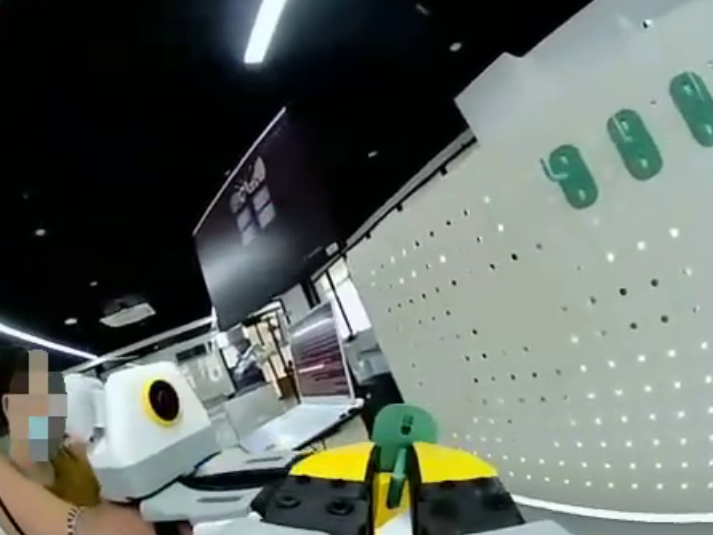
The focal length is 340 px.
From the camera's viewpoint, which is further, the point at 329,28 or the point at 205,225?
the point at 329,28

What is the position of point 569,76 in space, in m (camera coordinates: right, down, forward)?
(1.570, -1.502, 1.902)

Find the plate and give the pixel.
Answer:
(689, 340)

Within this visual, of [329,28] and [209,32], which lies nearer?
[209,32]

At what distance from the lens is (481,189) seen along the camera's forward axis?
0.852 feet

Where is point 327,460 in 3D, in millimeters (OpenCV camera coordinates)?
(-9, 54, 85)

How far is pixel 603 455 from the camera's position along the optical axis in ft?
0.655

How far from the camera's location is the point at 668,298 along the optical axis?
0.474 feet

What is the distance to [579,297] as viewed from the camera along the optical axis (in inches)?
8.11

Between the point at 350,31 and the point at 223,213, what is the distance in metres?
1.993

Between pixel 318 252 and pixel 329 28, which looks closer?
pixel 318 252

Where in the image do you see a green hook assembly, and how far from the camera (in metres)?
(401, 433), 0.114 metres

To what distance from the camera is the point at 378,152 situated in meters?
3.552

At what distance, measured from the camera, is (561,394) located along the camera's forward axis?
0.234 metres

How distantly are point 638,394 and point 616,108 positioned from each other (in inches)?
7.92

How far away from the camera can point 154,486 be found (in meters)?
0.116

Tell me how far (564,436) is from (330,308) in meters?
0.601

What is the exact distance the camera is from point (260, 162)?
0.760 meters

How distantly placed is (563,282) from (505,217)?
0.069 m
